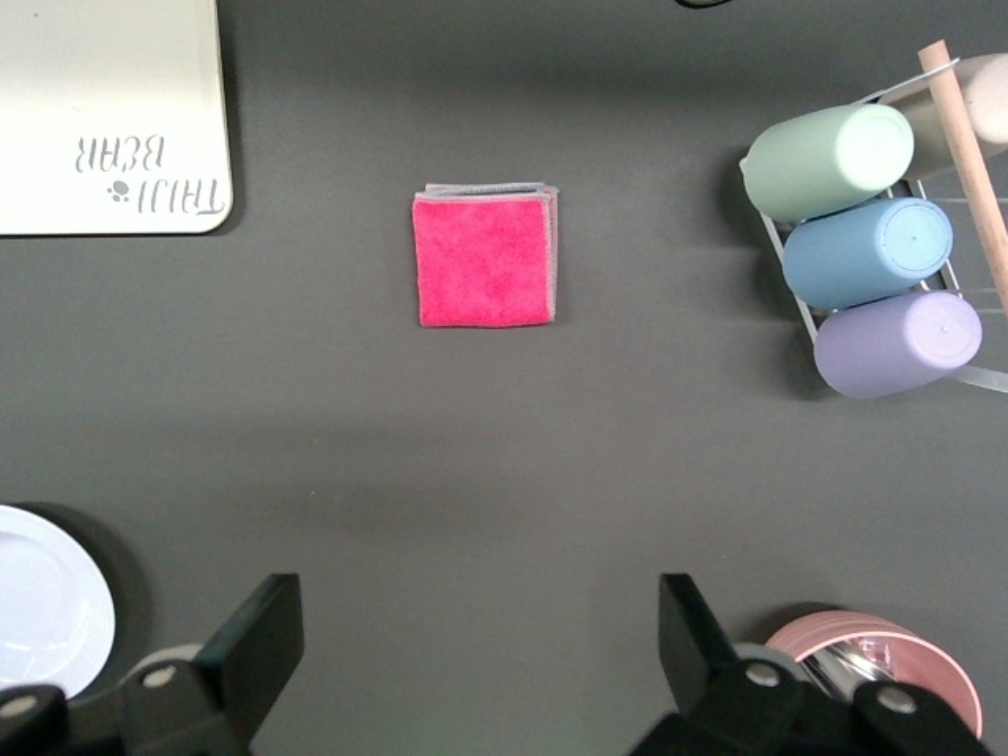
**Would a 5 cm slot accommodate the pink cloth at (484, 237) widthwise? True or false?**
False

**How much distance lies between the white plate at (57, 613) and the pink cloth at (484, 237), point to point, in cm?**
~57.3 cm

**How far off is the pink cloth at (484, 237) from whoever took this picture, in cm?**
~52.6 cm

